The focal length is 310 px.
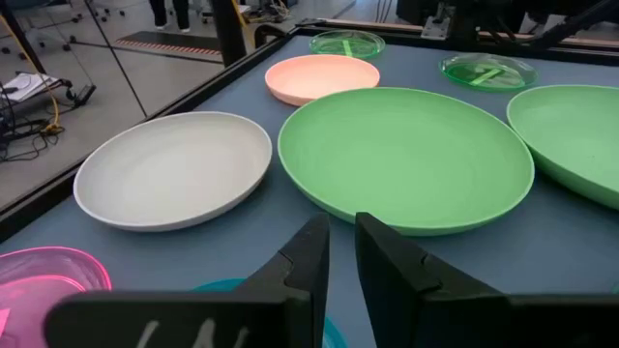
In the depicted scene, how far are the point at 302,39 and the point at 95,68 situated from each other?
3.296 meters

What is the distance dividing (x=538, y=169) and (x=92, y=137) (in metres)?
2.507

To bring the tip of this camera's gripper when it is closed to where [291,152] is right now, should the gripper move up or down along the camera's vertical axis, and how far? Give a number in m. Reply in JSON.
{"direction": "up", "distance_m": 0.045}

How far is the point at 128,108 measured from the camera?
244.1cm

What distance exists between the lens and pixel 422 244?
0.269m

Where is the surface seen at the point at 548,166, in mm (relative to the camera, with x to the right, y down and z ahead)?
(238, -11, 311)

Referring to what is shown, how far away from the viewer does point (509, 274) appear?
0.803 feet

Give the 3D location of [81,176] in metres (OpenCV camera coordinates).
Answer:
(-0.228, -0.001, 0.307)

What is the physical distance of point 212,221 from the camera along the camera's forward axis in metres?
0.294

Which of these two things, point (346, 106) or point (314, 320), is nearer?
point (314, 320)

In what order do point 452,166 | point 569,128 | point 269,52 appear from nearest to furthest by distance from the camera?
point 452,166
point 569,128
point 269,52

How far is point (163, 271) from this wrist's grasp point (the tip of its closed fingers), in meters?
0.203

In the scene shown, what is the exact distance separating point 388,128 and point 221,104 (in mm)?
257

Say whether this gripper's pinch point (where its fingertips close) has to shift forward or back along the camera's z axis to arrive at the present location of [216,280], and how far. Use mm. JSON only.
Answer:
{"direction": "forward", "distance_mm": 136}

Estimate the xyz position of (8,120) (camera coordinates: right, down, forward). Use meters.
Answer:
(-2.120, -0.398, 2.165)

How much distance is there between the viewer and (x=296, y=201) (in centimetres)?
31.2

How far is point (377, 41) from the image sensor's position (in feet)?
2.193

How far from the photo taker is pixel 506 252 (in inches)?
10.23

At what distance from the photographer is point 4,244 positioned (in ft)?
0.918

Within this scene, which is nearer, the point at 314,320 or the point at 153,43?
the point at 314,320

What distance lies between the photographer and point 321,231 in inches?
3.47

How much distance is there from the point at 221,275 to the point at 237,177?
0.385ft

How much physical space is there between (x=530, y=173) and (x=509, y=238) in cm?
6.0

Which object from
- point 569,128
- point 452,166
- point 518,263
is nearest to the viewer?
point 518,263

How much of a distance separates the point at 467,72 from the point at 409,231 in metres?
0.427

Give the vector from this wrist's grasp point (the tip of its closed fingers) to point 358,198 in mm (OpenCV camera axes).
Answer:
(35, 2, 196)

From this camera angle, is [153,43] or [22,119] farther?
[153,43]
